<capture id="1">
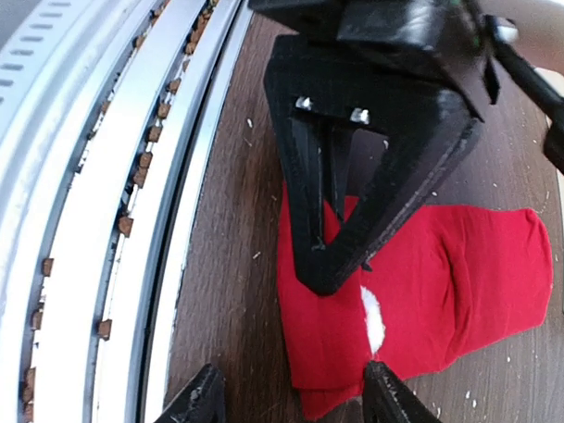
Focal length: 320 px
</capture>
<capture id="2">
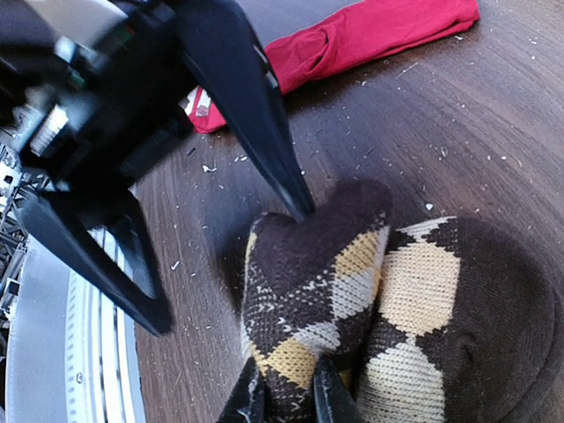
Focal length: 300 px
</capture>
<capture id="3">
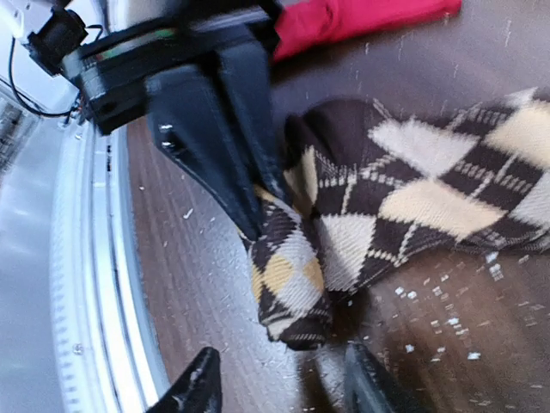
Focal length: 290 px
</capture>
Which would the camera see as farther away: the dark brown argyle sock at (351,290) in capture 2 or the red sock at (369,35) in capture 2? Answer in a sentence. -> Of the dark brown argyle sock at (351,290) in capture 2 and the red sock at (369,35) in capture 2, the more remote from the camera is the red sock.
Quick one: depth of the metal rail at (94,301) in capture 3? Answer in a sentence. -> The camera is separated from the metal rail at (94,301) in capture 3 by 19.9 cm.
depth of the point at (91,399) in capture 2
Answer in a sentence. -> The range from the camera to the point at (91,399) in capture 2 is 17.4 cm.
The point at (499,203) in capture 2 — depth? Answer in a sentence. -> The range from the camera to the point at (499,203) in capture 2 is 9.8 cm.
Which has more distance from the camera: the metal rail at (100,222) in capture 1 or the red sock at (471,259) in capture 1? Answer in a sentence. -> Of the red sock at (471,259) in capture 1 and the metal rail at (100,222) in capture 1, the more distant from the viewpoint is the red sock.
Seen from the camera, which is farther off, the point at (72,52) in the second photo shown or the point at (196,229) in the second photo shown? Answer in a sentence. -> Of the point at (72,52) in the second photo shown and the point at (196,229) in the second photo shown, the more remote from the camera is the point at (196,229) in the second photo shown.
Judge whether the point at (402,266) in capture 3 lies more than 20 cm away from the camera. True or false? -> false
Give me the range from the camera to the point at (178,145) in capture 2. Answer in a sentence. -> By my estimate, the point at (178,145) in capture 2 is 13.8 cm from the camera.
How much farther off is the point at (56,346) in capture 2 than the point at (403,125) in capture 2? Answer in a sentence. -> The difference in camera distance, the point at (56,346) in capture 2 minus the point at (403,125) in capture 2, is 10.2 cm.
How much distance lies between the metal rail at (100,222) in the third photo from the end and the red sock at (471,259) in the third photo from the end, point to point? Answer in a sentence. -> Between the metal rail at (100,222) in the third photo from the end and the red sock at (471,259) in the third photo from the end, the distance is 18.5 cm.
